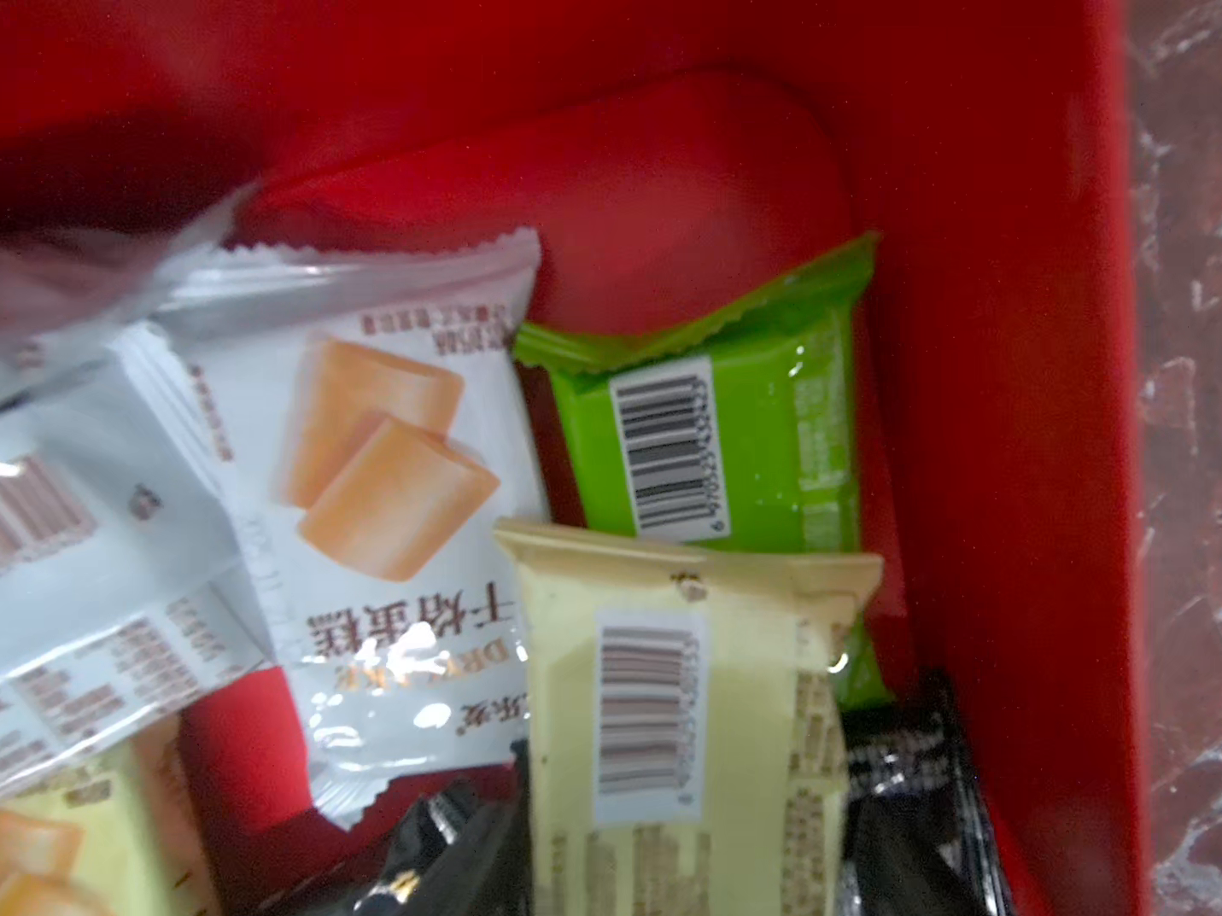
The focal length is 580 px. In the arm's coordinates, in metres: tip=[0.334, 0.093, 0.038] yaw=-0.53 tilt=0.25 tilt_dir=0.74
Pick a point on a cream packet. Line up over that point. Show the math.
Cream packet: pixel (680, 638)
Where the gripper would land: (689, 832)
Gap right in the image ≈ -0.003 m
Gap up in the image ≈ 0.037 m
Image right, in the arm's axes = (cos(yaw), sin(yaw)) = (cos(-0.53), sin(-0.53)) = (0.863, -0.506)
Image up, in the arm's axes = (-sin(yaw), cos(yaw)) = (0.506, 0.863)
Move = gap right · image right + gap up · image up = -0.003 · (0.863, -0.506) + 0.037 · (0.506, 0.863) = (0.016, 0.033) m
Target = tip + move = (0.334, 0.093) + (0.016, 0.033) = (0.350, 0.126) m
Length of the move = √(0.016² + 0.033²) = 0.037 m
Already lined up (within 0.02 m)? 0.037 ≥ 0.02, so no
